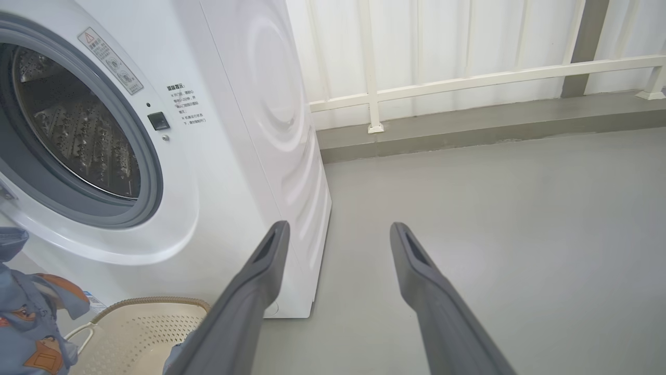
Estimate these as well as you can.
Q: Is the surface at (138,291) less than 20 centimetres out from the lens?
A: no
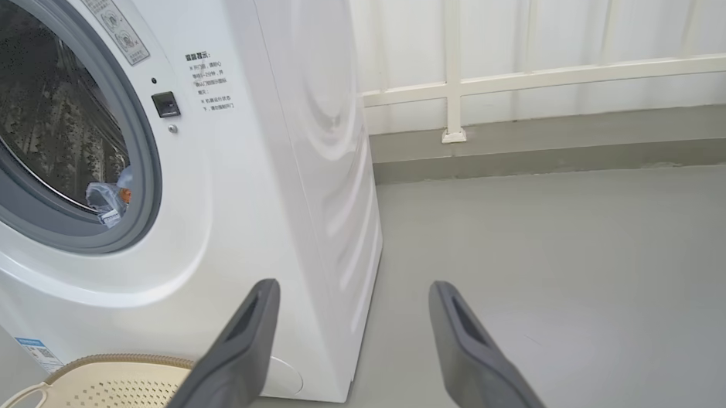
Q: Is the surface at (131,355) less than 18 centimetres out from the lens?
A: no
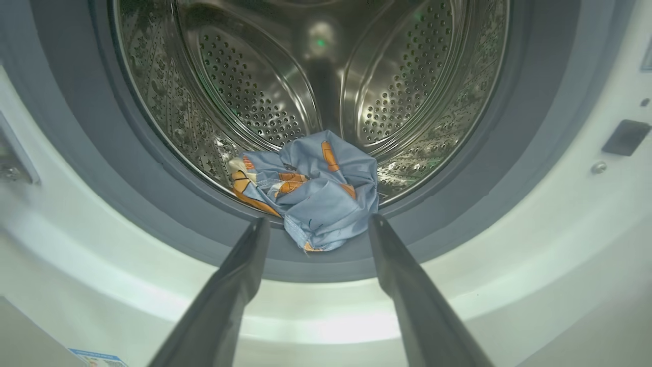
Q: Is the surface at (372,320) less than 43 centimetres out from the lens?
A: yes
